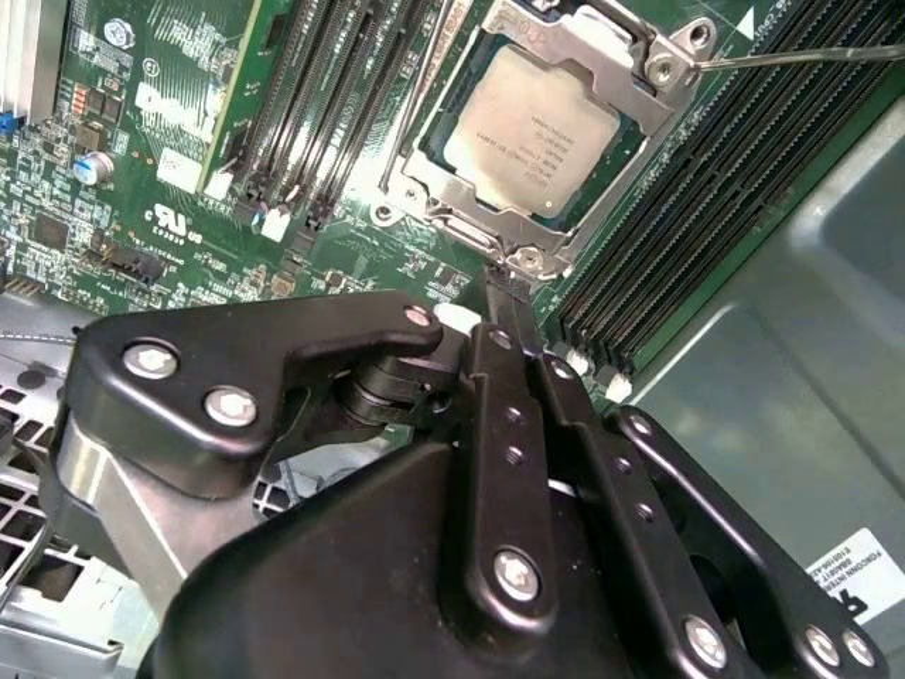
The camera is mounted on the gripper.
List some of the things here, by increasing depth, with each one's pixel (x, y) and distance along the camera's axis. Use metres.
- metal CPU socket bracket: [646, 75], 0.160 m
- black RAM slot: [764, 128], 0.171 m
- silver cylindrical capacitor: [91, 169], 0.178 m
- green computer motherboard: [188, 152], 0.182 m

